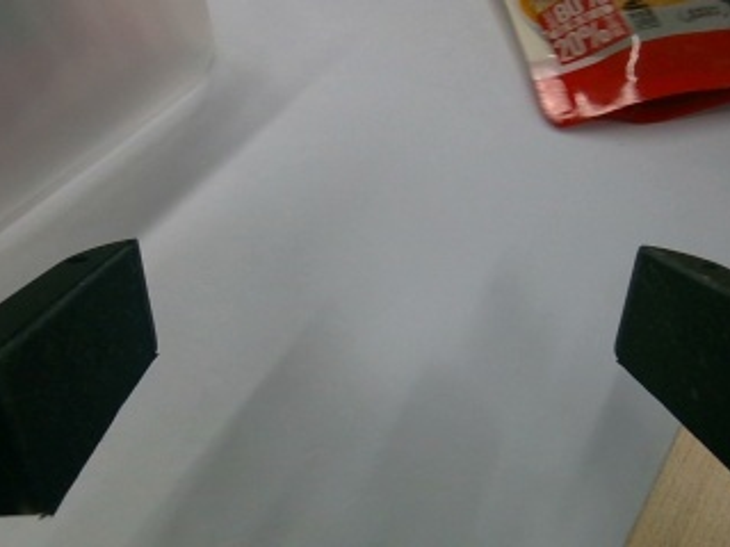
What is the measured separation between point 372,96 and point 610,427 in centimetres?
13.5

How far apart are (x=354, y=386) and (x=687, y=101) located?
159 mm

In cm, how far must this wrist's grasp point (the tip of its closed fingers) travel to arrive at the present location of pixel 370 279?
3.5

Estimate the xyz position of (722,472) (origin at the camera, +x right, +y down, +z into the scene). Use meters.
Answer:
(0.084, 0.047, 0.119)

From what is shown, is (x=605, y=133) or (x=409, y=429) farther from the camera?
(x=605, y=133)

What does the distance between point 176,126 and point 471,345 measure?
13.1 cm

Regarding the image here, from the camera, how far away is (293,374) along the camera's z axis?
0.434ft

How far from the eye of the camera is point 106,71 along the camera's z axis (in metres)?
0.152

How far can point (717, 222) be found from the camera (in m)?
0.155

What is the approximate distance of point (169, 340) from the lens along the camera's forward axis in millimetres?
138

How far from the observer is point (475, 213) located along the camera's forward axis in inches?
6.22

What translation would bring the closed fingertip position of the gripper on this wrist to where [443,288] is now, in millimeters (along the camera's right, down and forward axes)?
(16, 2, 33)

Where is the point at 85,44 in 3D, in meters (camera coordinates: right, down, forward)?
(-0.081, -0.067, 0.141)

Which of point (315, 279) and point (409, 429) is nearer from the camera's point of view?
point (409, 429)

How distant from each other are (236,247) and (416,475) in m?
0.085

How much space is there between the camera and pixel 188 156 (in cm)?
17.3

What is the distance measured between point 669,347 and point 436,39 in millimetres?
162

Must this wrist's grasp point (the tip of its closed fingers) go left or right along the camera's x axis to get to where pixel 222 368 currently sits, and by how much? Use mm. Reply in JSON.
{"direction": "left", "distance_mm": 46}

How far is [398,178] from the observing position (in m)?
0.166

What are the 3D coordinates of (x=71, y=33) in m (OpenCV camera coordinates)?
(-0.082, -0.067, 0.136)

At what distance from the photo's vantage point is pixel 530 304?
14.1cm

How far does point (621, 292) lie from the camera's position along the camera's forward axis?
14.3 cm

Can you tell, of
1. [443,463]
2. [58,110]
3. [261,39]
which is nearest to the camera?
[443,463]

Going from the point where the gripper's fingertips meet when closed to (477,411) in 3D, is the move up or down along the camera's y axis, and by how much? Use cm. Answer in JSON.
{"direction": "down", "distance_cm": 3.3}

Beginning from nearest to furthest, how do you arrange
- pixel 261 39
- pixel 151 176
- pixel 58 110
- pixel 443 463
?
pixel 443 463
pixel 58 110
pixel 151 176
pixel 261 39

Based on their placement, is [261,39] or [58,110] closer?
[58,110]

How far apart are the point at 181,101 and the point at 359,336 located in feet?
0.389
